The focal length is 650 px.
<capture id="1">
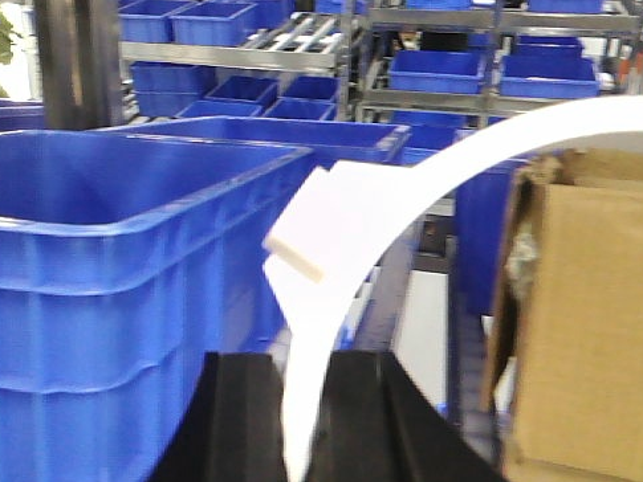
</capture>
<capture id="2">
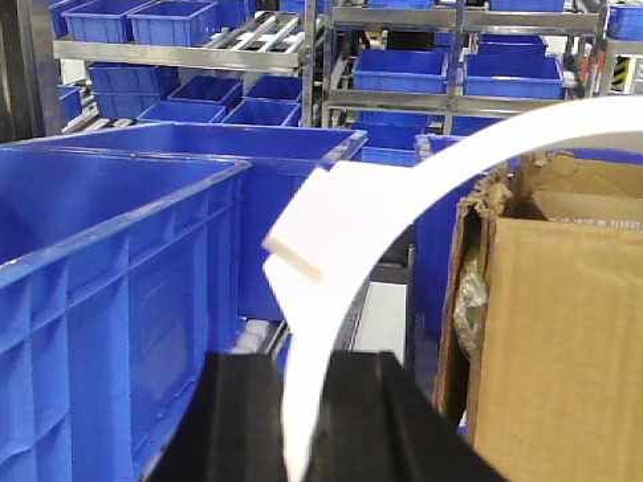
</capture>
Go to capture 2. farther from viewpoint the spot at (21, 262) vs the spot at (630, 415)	The spot at (630, 415).
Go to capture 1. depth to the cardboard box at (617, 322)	35.4 cm.
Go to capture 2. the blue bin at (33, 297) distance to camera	28.0 cm.
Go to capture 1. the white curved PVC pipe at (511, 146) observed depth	10.1 cm.
